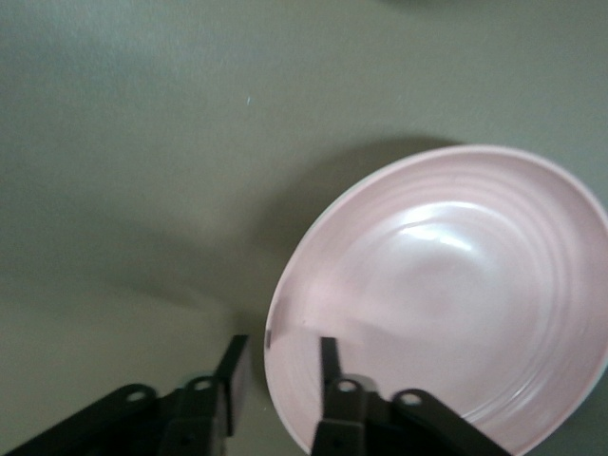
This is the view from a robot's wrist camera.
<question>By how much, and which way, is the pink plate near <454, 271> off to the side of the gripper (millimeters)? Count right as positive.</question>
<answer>+92</answer>
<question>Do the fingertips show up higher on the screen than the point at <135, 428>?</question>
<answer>yes</answer>
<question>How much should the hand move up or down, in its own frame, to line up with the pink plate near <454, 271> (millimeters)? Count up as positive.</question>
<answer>+37</answer>
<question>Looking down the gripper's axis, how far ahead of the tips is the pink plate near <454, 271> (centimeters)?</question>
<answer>4.3</answer>
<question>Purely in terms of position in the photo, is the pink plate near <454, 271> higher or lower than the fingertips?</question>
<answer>higher</answer>
